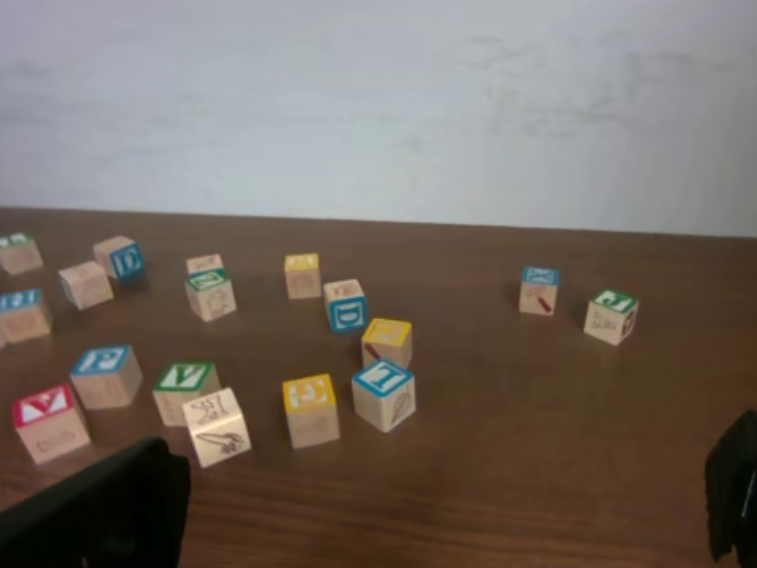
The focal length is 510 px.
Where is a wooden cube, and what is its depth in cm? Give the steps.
Location: (51, 425)
Endpoints: (38, 394), (62, 453)
Size in pixels = sqrt((62 - 38)^2 + (453 - 394)^2) = 64 px
Actual size: about 4.1 cm
Distance = focal length * actual size / size in pixels = 510 * 4.1 / 64 = 32.7 cm
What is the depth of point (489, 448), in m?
0.323
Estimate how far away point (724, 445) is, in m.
0.089
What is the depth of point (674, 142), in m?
0.563
